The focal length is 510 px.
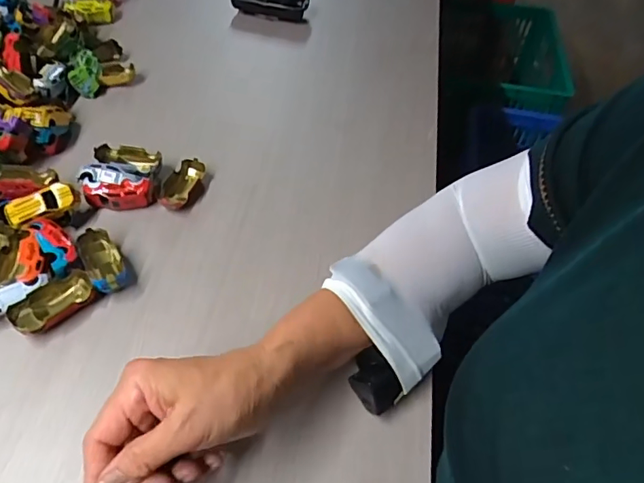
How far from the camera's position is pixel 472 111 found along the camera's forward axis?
3.484 ft

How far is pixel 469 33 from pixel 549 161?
102.0 cm

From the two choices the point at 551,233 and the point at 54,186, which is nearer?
the point at 551,233

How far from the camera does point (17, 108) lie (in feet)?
1.74

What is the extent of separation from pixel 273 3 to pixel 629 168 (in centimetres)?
56.1

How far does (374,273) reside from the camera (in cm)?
38.1

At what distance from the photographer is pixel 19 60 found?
0.56 m

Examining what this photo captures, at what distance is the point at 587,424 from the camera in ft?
0.72

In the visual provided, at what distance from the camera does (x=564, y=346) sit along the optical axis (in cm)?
24.6

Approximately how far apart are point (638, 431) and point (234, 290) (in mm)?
321

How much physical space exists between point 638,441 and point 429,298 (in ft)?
0.65

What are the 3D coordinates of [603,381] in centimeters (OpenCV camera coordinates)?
(12.3, 6.1, 22.2)

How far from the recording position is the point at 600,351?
0.23 m

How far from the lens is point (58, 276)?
429 mm

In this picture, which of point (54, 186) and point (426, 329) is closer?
point (426, 329)

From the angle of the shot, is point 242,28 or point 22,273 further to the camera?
point 242,28

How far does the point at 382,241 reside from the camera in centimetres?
40.3

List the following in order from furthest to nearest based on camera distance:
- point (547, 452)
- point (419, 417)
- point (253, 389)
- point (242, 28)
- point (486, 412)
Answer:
point (242, 28) > point (419, 417) > point (253, 389) > point (486, 412) > point (547, 452)

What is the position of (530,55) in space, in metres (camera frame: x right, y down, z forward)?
(0.559, -0.497, 1.361)

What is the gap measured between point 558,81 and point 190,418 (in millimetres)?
1468

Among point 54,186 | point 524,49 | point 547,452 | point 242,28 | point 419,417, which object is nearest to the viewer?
point 547,452

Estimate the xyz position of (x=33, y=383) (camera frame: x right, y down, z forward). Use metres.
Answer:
(-0.220, 0.108, 0.388)
